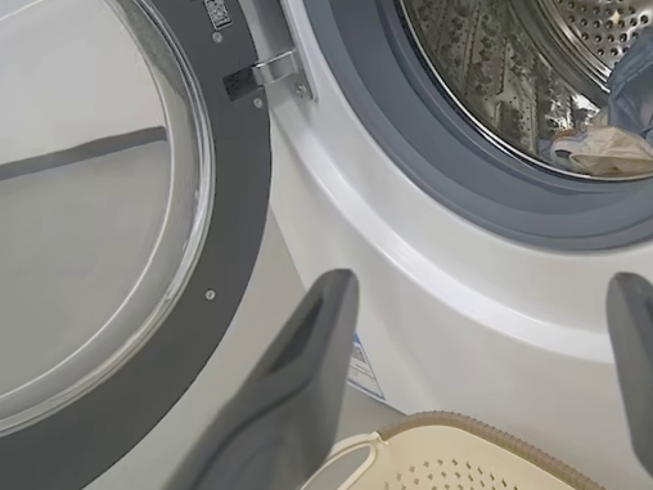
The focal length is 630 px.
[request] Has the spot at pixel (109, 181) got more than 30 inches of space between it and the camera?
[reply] Nope
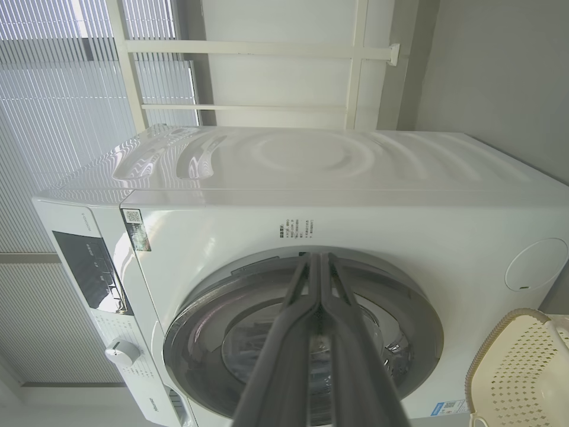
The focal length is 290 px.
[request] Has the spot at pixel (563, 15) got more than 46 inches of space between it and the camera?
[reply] Nope
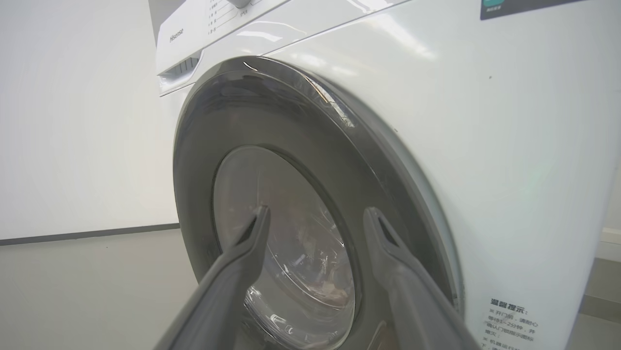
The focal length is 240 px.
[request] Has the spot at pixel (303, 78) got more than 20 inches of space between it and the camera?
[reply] Nope
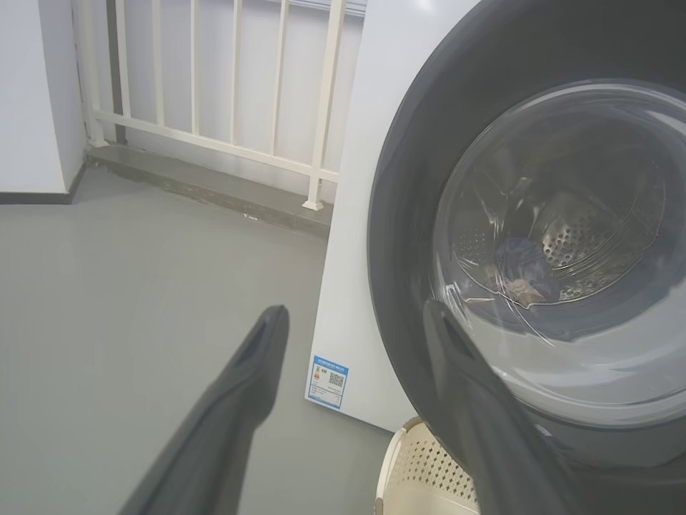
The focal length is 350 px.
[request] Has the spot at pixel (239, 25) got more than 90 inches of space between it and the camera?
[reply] Nope
